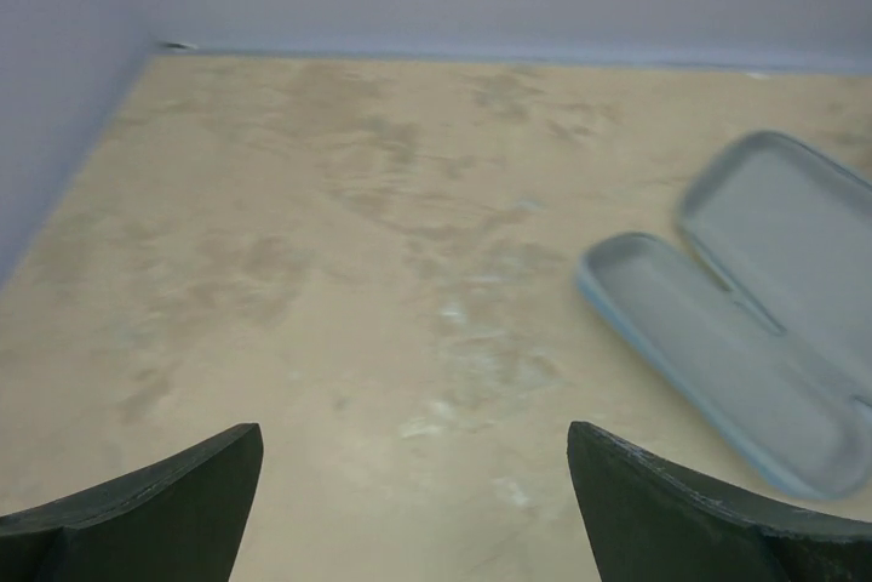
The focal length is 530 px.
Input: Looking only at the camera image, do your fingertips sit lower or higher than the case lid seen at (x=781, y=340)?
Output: lower
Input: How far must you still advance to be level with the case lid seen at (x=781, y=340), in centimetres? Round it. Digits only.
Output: 13
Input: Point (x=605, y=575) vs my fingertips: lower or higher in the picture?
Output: lower
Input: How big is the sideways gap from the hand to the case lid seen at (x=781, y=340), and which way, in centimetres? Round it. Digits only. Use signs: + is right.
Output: 22
